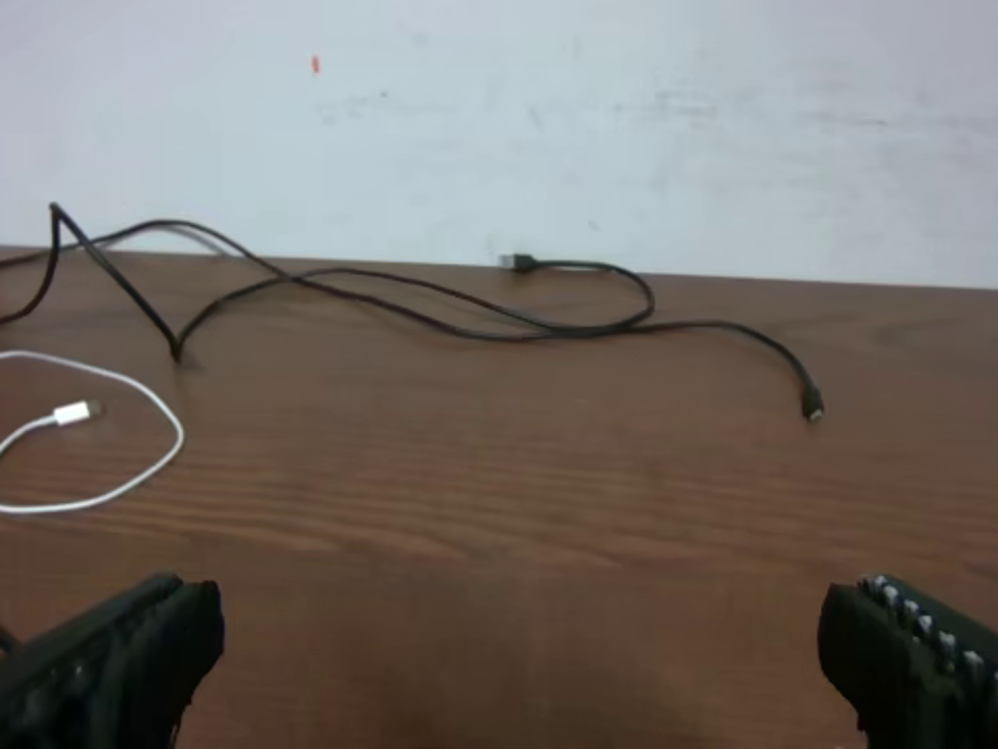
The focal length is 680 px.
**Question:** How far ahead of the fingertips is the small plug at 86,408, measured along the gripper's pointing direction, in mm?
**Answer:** Around 284 mm forward.

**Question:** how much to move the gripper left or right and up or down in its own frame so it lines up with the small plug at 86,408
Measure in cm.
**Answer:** Shift 26.7 cm left and 12.5 cm down.

